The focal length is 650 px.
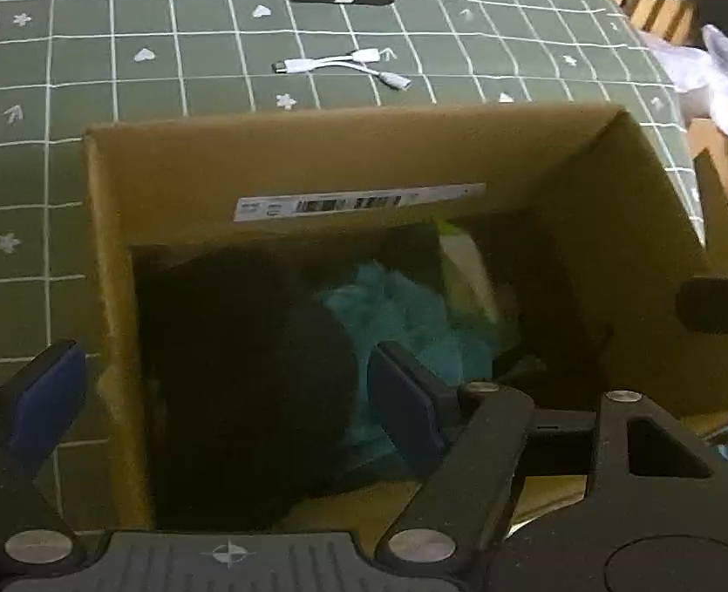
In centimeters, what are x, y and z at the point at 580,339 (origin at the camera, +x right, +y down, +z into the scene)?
(12.3, 2.7, 35.2)

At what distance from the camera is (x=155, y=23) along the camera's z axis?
44.6cm

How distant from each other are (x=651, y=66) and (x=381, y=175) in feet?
1.577

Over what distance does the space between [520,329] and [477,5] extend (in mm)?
362

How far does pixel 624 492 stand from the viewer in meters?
0.072

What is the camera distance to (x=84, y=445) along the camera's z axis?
12.66 inches

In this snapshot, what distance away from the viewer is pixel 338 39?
1.618 ft

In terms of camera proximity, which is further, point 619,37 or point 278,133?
point 619,37

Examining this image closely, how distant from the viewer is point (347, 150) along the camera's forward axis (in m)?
0.267

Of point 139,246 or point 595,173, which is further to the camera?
point 595,173

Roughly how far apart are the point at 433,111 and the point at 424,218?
7.8 centimetres

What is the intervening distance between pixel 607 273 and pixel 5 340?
336 millimetres

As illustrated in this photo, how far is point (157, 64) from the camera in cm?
43.1

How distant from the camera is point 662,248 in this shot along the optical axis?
0.299 meters

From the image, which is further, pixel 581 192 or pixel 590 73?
pixel 590 73

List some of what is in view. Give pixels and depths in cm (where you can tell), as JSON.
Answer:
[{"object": "white adapter cable", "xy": [302, 64]}, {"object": "open cardboard box", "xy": [348, 157], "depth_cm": 27.1}, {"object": "teal fluffy cloth", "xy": [409, 314], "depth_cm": 29.7}]

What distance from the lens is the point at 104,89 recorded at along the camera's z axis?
0.410 m

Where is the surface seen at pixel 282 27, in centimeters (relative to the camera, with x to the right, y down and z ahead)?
(-6.0, -21.3, 48.1)
